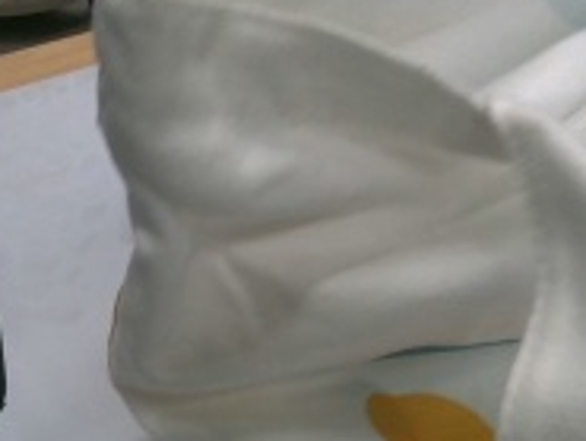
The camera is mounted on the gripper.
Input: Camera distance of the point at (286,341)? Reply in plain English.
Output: The point at (286,341) is at a depth of 19.1 centimetres.
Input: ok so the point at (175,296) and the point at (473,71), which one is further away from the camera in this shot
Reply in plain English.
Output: Depth comparison of the point at (175,296) and the point at (473,71): the farther is the point at (473,71).
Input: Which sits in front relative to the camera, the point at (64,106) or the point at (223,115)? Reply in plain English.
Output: When the point at (64,106) and the point at (223,115) are compared by distance to the camera, the closer is the point at (223,115).
